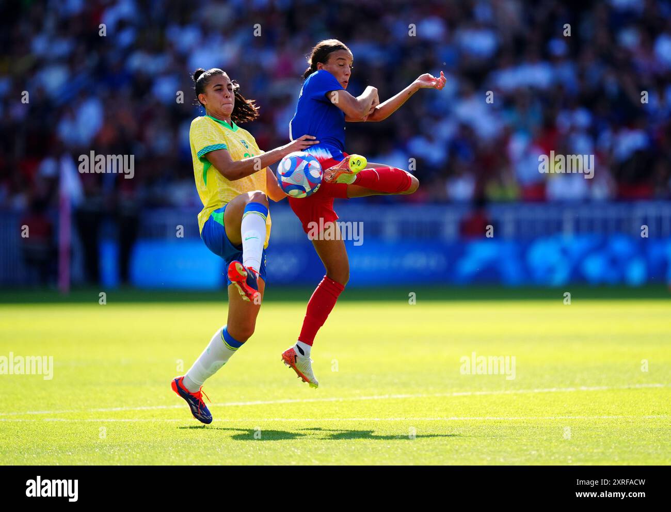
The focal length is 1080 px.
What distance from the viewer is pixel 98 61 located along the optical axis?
88.3ft

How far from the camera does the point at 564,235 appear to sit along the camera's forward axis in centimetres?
2208

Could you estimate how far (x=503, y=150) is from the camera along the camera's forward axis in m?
23.9

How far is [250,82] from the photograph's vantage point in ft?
83.6

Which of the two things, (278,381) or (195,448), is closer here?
(195,448)

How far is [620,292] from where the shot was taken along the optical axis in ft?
67.1

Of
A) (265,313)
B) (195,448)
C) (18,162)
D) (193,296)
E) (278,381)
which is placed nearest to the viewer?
(195,448)

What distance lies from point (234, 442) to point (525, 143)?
60.6 ft

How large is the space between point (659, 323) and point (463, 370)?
5.56 metres

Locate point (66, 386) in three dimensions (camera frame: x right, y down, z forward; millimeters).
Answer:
(-2320, 1128, 9281)

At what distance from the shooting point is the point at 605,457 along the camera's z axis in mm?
5777

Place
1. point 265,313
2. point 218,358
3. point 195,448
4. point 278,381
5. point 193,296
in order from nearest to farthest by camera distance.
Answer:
point 195,448, point 218,358, point 278,381, point 265,313, point 193,296

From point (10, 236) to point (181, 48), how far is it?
663cm

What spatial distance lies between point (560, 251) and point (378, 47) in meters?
7.13

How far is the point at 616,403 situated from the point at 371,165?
8.23 ft

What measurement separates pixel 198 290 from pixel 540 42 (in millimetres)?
10191

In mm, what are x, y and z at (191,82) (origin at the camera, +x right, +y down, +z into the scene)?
(-3412, -4096, 25469)

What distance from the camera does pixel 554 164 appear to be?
23750mm

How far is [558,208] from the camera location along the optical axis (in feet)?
72.5

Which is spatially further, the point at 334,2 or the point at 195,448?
the point at 334,2

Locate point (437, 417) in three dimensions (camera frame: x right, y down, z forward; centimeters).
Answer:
(70, 110, 737)

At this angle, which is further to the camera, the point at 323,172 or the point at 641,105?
the point at 641,105

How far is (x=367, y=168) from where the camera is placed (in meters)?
8.09
